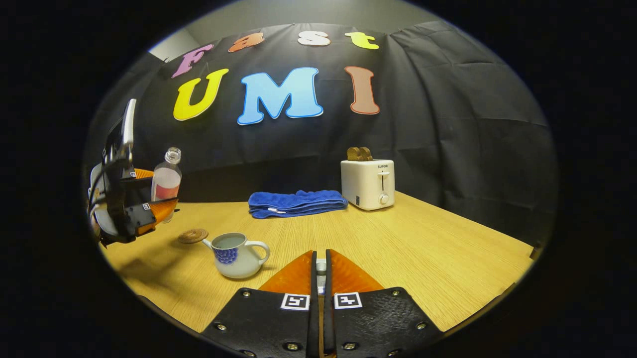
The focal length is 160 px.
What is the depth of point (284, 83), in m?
0.585
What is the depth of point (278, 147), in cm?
63.8
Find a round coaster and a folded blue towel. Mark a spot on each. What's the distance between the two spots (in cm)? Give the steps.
Round coaster: pixel (193, 235), depth ≈ 29.8 cm
Folded blue towel: pixel (297, 203), depth ≈ 51.9 cm
Offset in the image plane ≈ 27.0 cm
Depth offset = 51.9 - 29.8 = 22.1 cm
Straight-line distance = √(offset in the image plane² + depth offset²) = √(27.0² + 22.1²) = 34.9 cm
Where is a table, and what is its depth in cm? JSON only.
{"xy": [423, 258], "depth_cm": 19.1}
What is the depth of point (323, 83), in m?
0.608
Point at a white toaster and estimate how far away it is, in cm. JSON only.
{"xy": [368, 184], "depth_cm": 45.2}
